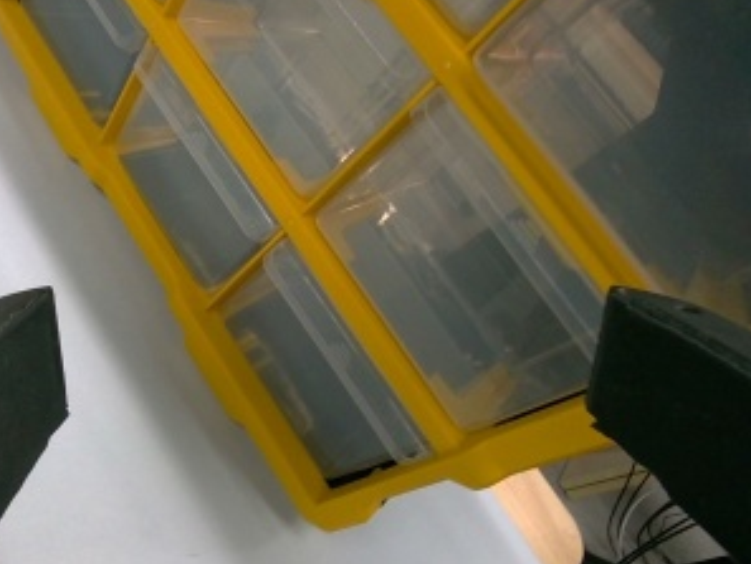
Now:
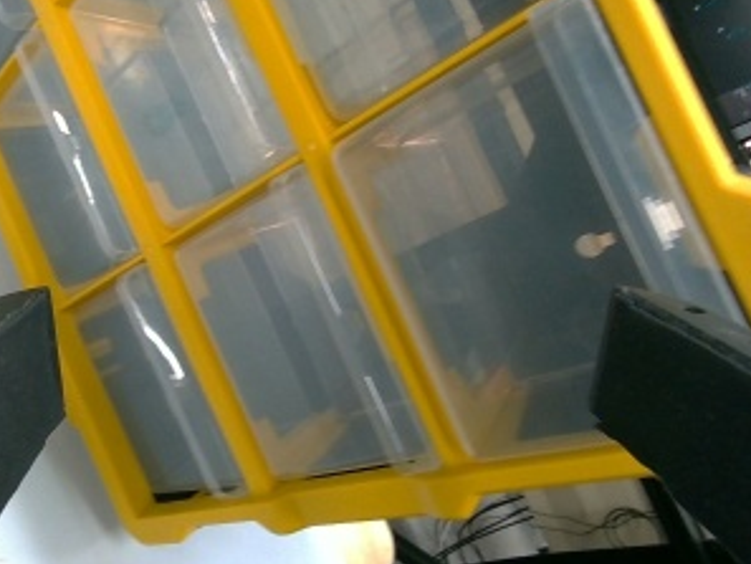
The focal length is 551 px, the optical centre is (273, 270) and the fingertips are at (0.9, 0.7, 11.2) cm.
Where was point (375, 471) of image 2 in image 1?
[569, 401]
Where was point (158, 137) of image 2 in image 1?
[272, 124]
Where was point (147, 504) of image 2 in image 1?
[323, 490]
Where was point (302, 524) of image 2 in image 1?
[502, 474]
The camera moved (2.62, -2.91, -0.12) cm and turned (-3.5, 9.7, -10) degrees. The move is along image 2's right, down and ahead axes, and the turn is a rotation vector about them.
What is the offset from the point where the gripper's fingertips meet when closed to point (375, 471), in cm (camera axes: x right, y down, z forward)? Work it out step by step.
Same point in image 1: (569, 401)
Lens distortion: small
Corrected for the turn = (569, 401) rotated by (3.5, -9.7, 10) degrees = (434, 396)
Parallax in y = 396 - 471 = -75 px
Pixels from centre = 396 - 270 = 126 px
Depth = (focal length · move down - pixels from centre · move ahead) / parallax = (551 · (-2.91) - 126 · (-0.12)) / (-75) = (-1603.41 - (-15.12)) / (-75) = -1588.29 / (-75) = 21.2 cm
Right of the camera = (x - centre x) · depth / focal length = (375 - 273) · 21.2 / 551 = 3.9 cm
Down from the camera = (y - centre y) · depth / focal length = (471 - 270) · 21.2 / 551 = 7.7 cm
From the fingertips = (right, down, depth) - fingertips = (3.9, 7.7, 21.2) - (0.9, 0.7, 11.2) = (3.0, 7.0, 10.0) cm
Between the fingers? no
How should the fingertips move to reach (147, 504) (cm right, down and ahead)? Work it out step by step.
Same point in image 1: (323, 490)
Lens distortion: small
Corrected for the turn = (323, 490) rotated by (3.5, -9.7, 10) degrees = (194, 450)
Parallax in y = 450 - 504 = -54 px
Pixels from centre = 450 - 270 = 180 px
Depth = (focal length · move down - pixels from centre · move ahead) / parallax = (551 · (-2.91) - 180 · (-0.12)) / (-54) = (-1603.41 - (-21.6)) / (-54) = -1581.81 / (-54) = 29.3 cm
Right of the camera = (x - centre x) · depth / focal length = (147 - 273) · 29.3 / 551 = -6.7 cm
Down from the camera = (y - centre y) · depth / focal length = (504 - 270) · 29.3 / 551 = 12.4 cm
From the fingertips = (right, down, depth) - fingertips = (-6.7, 12.4, 29.3) - (0.9, 0.7, 11.2) = (-7.6, 11.7, 18.1) cm
Between the fingers? no
